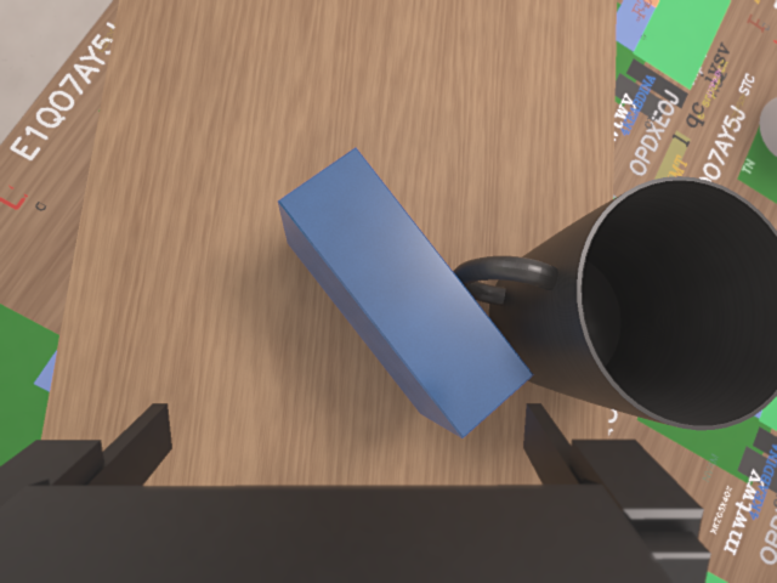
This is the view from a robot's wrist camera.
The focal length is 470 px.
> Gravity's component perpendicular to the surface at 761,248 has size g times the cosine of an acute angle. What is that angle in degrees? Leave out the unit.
88
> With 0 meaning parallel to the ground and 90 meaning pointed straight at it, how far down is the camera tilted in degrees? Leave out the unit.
79
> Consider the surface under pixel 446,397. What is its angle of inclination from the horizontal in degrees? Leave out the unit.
0
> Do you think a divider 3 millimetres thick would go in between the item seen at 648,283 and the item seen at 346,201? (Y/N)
Y
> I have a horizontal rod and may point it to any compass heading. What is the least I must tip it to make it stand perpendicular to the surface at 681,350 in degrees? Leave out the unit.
4
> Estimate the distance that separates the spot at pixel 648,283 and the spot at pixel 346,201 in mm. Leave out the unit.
174
